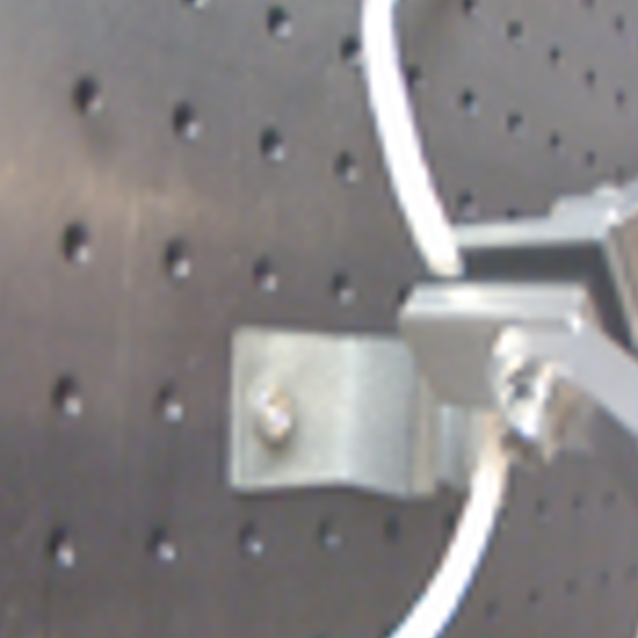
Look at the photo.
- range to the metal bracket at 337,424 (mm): 195
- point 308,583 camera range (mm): 192
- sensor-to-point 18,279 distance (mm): 146
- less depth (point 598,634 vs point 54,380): point 54,380
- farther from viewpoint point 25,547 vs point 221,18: point 221,18
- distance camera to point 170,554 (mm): 168
